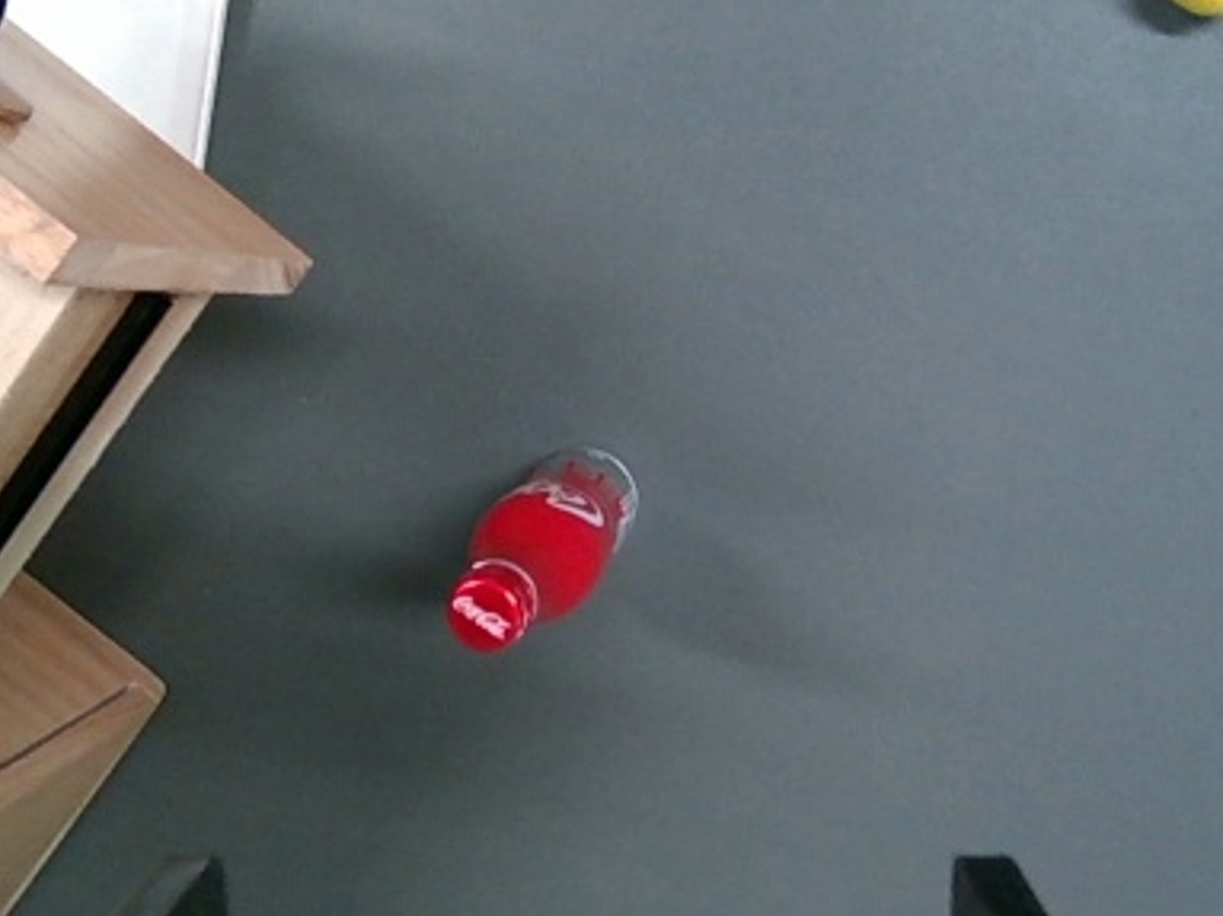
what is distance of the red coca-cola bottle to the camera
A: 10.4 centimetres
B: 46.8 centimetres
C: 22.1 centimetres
B
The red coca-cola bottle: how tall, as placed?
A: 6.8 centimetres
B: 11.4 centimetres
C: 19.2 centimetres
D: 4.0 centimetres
C
